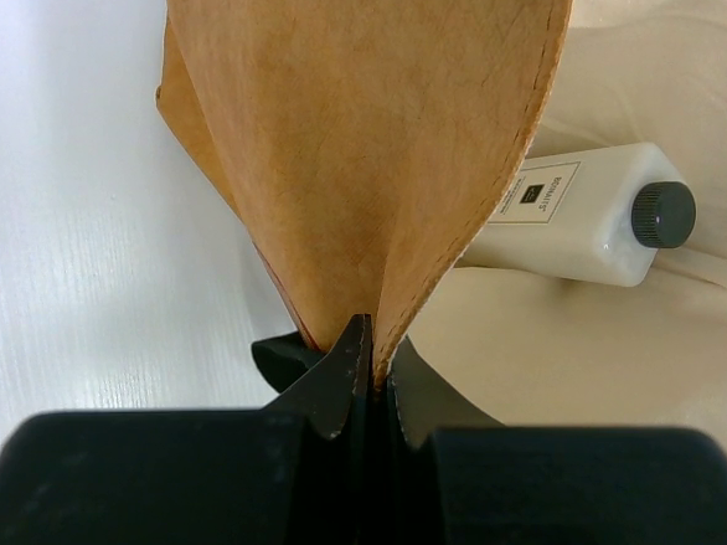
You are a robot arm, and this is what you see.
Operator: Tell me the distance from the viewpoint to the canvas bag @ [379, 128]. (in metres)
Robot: 0.130 m
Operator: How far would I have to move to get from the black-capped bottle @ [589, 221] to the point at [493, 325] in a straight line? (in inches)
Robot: 3.3 in
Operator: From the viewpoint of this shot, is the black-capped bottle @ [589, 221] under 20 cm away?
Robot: no
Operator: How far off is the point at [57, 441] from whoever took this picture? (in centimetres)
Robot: 3.3 cm
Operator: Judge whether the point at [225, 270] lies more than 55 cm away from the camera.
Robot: no
